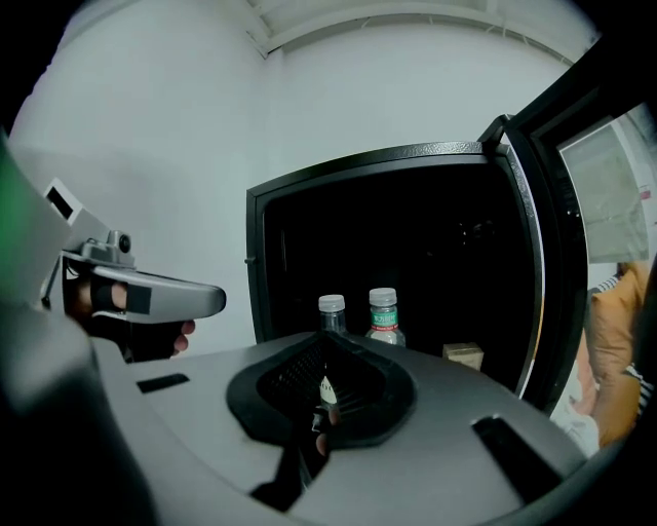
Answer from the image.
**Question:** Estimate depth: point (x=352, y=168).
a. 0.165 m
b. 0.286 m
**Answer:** a. 0.165 m

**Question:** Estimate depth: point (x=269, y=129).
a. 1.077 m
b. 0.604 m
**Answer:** b. 0.604 m

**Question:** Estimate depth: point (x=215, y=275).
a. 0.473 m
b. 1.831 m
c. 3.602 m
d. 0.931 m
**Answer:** a. 0.473 m

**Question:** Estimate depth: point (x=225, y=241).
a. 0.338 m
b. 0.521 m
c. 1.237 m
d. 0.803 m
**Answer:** b. 0.521 m

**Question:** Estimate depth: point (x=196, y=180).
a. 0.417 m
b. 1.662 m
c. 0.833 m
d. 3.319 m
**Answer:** a. 0.417 m

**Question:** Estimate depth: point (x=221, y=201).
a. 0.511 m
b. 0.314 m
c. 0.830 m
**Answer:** a. 0.511 m

